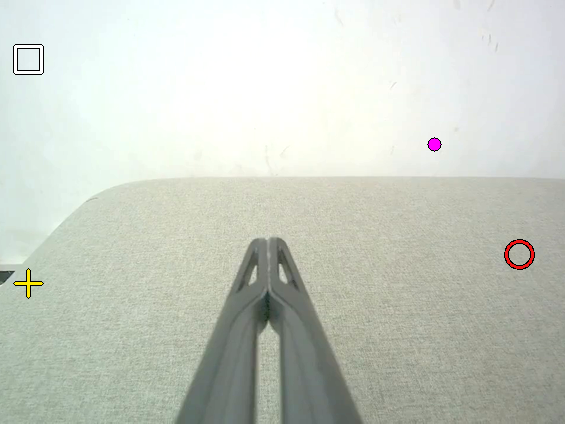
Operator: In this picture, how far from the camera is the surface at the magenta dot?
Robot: I'd say 61.9 cm.
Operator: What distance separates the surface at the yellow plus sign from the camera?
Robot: Maybe 28.1 cm.
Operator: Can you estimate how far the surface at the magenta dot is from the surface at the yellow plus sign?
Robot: Around 70.8 cm, point to point.
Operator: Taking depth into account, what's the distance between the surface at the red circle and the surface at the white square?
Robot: My estimate is 81.1 cm.
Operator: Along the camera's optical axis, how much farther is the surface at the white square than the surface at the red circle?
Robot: It's 22.5 cm deeper.
